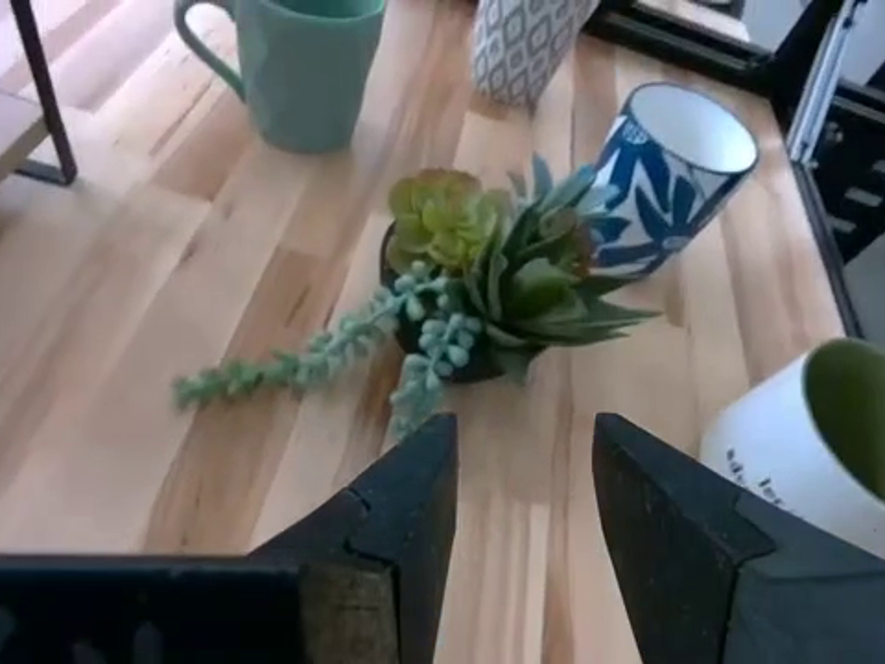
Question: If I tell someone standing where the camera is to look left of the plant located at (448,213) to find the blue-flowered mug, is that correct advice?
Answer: no

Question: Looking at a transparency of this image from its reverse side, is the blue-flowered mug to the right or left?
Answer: left

